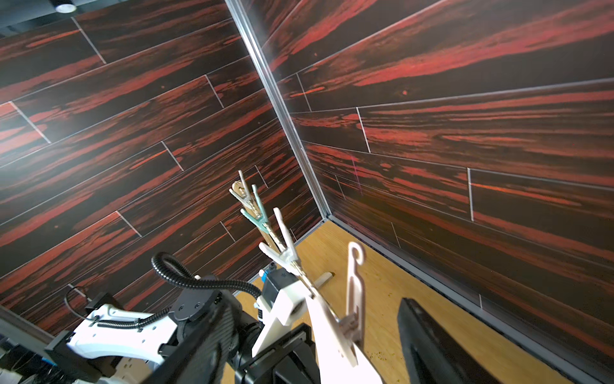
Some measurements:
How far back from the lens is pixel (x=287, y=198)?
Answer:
Around 101.3 cm.
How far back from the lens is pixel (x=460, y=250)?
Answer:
Around 47.6 cm.
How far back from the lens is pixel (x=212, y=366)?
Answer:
Around 8.9 cm.
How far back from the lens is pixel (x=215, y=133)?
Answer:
Around 80.3 cm.
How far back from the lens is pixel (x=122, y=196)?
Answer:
Around 71.1 cm.
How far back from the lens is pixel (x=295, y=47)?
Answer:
Around 58.0 cm.
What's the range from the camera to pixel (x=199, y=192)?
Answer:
Around 82.1 cm.
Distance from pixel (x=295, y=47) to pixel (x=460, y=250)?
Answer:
Around 62.2 cm.
